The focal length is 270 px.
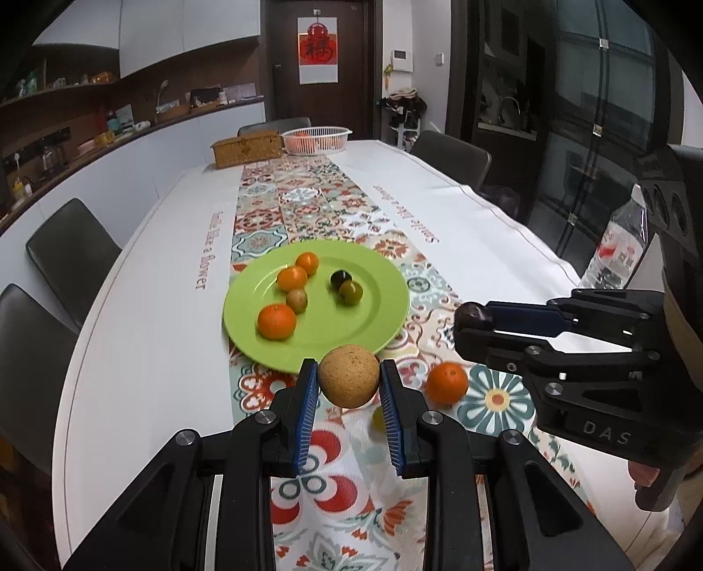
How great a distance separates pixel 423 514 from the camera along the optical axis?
0.16 metres

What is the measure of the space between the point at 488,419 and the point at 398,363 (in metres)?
0.11

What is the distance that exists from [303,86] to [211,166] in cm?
150.0

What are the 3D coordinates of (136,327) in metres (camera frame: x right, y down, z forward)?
(-0.303, 0.042, 0.298)

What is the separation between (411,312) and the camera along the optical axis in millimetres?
318

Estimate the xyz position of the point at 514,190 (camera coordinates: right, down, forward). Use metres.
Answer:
(1.570, -1.018, 2.062)

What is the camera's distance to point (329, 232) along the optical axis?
17.81 inches

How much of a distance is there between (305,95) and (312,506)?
249.8 centimetres

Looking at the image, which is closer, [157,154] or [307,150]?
[307,150]

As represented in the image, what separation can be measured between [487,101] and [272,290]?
9.442 feet

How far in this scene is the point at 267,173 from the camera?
732mm

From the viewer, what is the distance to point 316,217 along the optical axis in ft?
1.62

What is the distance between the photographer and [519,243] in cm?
44.6

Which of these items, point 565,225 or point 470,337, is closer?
point 470,337

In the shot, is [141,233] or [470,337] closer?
[470,337]

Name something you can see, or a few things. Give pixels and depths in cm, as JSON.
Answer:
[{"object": "patterned runner", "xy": [308, 202], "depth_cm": 54.9}]

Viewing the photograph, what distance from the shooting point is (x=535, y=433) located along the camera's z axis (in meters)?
0.20

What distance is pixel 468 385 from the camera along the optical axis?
0.22 m
